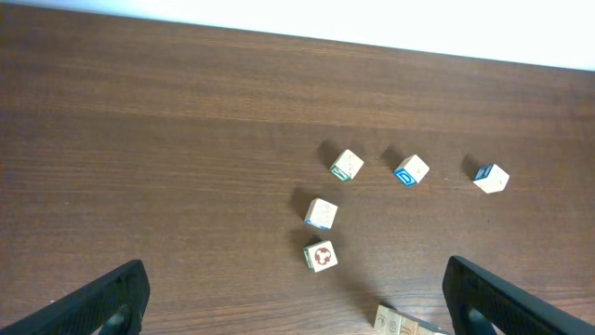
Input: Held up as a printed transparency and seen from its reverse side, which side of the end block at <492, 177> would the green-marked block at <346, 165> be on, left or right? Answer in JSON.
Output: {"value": "right"}
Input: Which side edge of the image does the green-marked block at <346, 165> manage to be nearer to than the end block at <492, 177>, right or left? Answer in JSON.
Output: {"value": "left"}
